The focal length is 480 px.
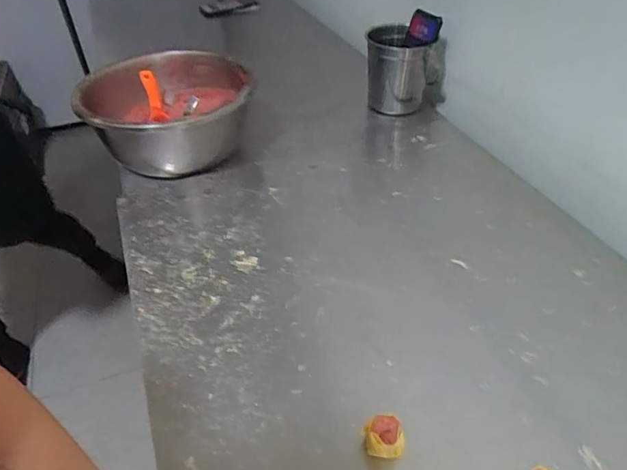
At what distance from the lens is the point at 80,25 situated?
212.9 centimetres

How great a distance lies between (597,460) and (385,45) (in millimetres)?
679

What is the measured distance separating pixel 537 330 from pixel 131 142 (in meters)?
0.65

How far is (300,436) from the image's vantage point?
1.504ft

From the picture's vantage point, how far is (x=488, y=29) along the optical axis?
746 millimetres

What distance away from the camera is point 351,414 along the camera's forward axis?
0.48 m

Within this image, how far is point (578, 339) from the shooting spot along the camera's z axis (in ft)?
1.73

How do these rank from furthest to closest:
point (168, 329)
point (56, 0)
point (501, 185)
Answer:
1. point (56, 0)
2. point (501, 185)
3. point (168, 329)

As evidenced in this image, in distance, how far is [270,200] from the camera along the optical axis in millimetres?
745

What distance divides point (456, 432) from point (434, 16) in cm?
62.8

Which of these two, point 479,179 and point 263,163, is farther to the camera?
point 263,163

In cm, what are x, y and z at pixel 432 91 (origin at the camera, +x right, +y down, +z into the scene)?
(22.5, -27.2, 92.1)

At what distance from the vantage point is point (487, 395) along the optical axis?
0.48m

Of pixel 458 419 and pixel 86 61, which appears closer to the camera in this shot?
pixel 458 419

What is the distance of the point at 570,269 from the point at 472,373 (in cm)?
21.2

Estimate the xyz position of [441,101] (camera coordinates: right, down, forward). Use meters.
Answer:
(0.248, -0.259, 0.940)

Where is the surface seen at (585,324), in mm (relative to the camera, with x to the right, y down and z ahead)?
(302, 100, 540)

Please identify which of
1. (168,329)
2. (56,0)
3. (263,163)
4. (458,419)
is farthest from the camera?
(56,0)

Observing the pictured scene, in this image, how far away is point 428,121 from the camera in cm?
87.2

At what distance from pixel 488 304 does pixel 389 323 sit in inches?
4.89

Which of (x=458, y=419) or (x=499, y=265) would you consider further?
(x=499, y=265)

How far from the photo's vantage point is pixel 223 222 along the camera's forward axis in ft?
2.29

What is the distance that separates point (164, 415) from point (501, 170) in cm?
60.3
